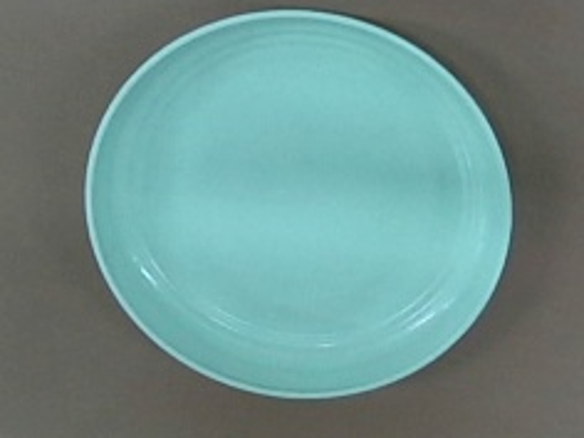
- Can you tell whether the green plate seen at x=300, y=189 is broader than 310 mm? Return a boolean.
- false
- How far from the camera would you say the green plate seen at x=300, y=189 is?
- approximately 46.2 cm
